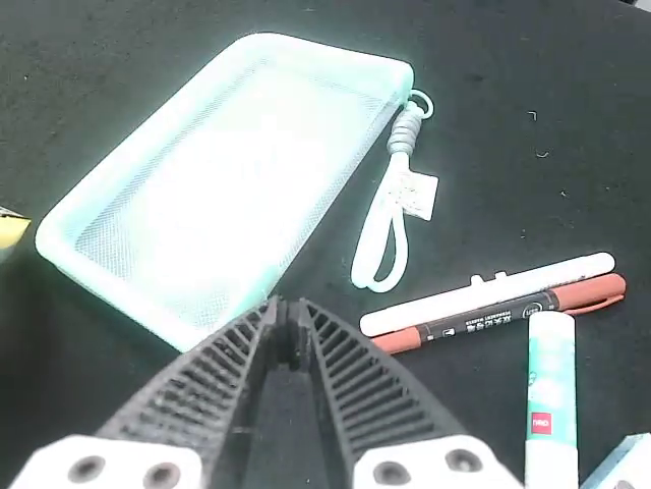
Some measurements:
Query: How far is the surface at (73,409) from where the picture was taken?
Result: 22.0 cm
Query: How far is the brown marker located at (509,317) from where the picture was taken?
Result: 23.1 cm
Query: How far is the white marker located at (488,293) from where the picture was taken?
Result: 23.3 cm
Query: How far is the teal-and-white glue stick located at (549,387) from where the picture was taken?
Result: 20.0 cm
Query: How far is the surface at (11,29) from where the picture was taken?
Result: 33.6 cm
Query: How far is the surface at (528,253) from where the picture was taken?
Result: 24.8 cm
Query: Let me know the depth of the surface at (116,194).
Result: 28.0 cm
